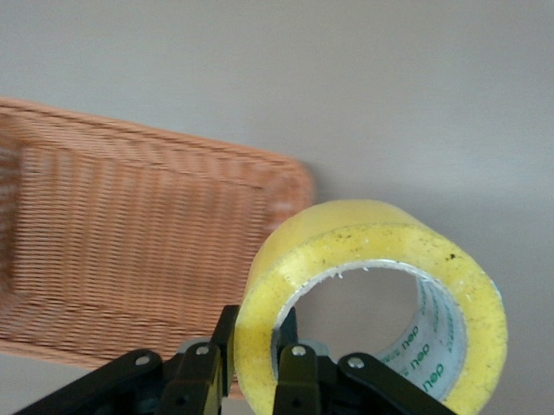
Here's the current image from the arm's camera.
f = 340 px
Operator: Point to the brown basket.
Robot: x=130, y=225
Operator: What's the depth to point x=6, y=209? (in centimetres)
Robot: 36.1 cm
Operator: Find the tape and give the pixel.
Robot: x=346, y=242
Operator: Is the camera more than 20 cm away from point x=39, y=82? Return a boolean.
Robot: True
